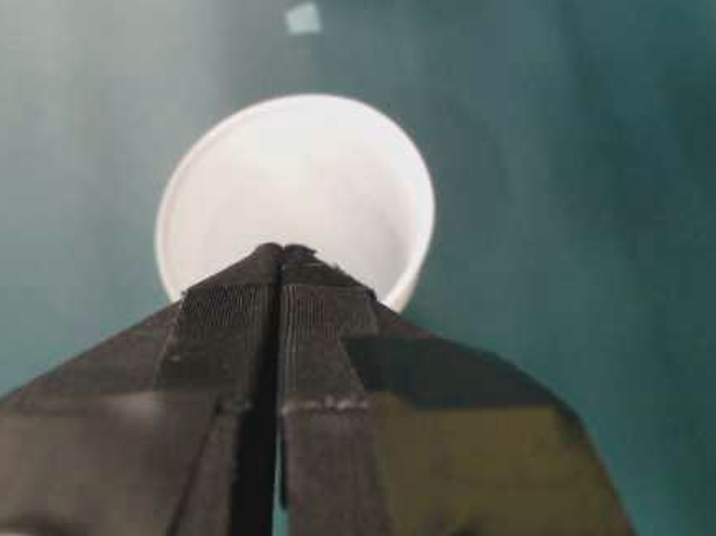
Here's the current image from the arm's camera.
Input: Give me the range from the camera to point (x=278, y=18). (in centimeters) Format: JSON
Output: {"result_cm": 39.7}
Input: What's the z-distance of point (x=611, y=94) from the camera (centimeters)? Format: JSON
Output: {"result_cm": 36.2}
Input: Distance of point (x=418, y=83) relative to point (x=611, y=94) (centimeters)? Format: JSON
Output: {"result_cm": 6.8}
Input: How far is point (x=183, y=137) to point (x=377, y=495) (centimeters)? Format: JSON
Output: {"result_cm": 33.0}
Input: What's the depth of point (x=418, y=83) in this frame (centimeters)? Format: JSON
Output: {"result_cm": 37.5}
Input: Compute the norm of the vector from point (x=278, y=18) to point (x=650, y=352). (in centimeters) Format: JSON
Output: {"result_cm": 18.8}
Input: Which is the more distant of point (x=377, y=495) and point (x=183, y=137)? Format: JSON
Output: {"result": "point (x=183, y=137)"}
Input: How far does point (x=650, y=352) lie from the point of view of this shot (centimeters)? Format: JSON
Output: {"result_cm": 32.1}
